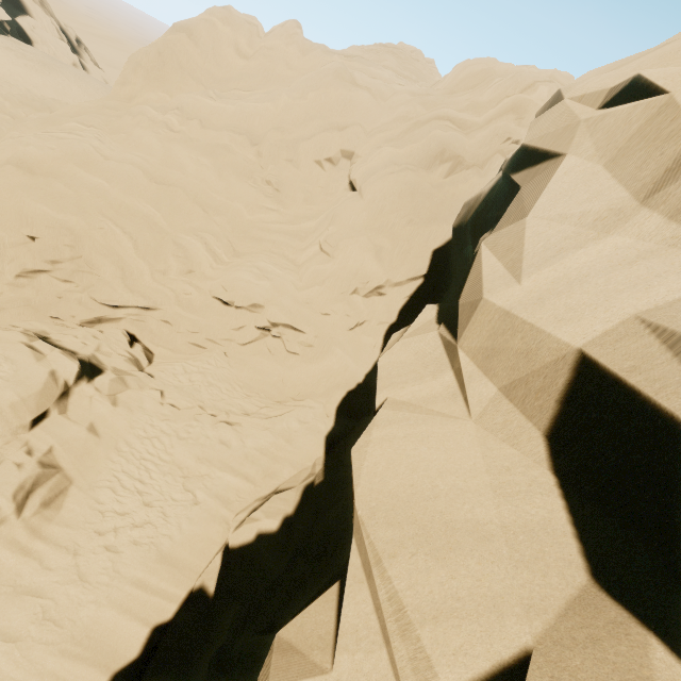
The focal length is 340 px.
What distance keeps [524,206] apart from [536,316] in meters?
1.87

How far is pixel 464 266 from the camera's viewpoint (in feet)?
30.3

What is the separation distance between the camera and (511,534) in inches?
88.1

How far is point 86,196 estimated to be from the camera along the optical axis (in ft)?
44.8

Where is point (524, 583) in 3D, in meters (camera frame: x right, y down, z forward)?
(1.06, 1.41, 1.97)

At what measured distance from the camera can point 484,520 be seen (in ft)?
7.79

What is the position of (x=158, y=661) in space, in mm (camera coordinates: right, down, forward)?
(-4097, 7203, 7645)

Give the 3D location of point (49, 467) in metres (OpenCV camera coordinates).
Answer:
(-7.47, 3.26, 8.74)

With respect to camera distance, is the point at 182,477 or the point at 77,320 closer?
the point at 182,477

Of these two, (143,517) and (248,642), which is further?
(143,517)

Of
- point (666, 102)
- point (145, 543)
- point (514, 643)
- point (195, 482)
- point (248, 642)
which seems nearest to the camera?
point (514, 643)

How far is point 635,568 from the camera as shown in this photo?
5.86 feet

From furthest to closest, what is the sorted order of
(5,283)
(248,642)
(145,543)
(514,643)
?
(5,283), (145,543), (248,642), (514,643)

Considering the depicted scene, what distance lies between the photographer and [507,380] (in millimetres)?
3160

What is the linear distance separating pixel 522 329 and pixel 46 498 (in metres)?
11.0

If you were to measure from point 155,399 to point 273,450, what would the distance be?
15.1 ft

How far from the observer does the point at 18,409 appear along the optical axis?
8.61 m

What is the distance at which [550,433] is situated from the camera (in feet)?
8.63

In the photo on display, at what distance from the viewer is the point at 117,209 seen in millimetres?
14148

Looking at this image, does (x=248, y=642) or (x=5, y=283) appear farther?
(x=5, y=283)

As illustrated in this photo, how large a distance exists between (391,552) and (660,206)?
3340mm

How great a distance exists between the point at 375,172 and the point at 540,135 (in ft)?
33.7

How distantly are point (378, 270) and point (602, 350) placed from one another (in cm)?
1152
